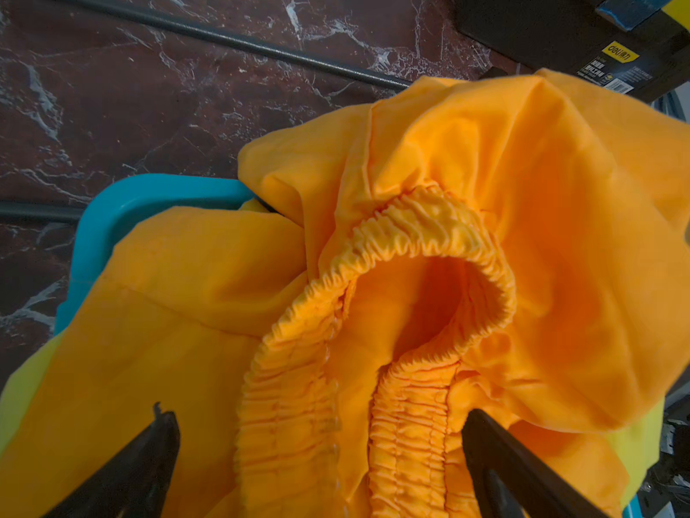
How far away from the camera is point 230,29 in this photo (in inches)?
11.85

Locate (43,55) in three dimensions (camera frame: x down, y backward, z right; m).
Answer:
(-0.163, -0.225, -0.258)

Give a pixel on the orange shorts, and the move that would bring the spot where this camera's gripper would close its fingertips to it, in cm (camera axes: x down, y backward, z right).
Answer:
(535, 225), offset (-6.3, -2.9, 8.5)

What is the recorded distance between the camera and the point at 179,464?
112mm

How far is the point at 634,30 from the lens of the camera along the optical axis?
0.421 meters

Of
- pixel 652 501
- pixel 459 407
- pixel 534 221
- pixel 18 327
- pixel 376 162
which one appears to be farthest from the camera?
pixel 652 501

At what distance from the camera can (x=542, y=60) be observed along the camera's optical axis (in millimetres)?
480

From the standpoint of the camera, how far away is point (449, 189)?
11.3cm

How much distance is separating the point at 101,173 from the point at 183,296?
0.182 metres

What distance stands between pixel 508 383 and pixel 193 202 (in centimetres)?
17.8

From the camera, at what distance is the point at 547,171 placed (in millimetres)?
116

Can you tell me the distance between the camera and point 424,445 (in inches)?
5.50

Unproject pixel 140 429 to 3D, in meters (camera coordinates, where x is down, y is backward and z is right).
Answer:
(0.064, -0.109, -0.082)

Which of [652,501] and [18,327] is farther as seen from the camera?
[652,501]

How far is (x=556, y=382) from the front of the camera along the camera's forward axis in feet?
0.438

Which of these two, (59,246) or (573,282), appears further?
(59,246)

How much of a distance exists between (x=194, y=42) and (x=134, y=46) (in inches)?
2.17

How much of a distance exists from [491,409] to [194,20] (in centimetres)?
40.0
